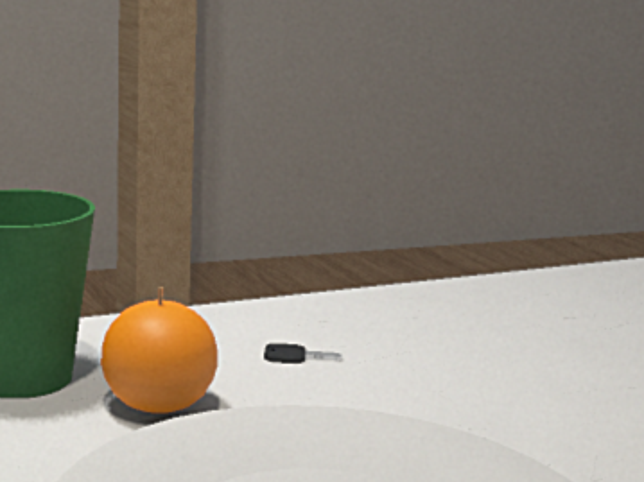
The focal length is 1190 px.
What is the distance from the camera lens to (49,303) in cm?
65.9

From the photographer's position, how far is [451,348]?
800 mm

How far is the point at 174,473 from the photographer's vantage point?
0.58m

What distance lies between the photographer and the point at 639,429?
693mm

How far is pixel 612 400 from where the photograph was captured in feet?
2.40
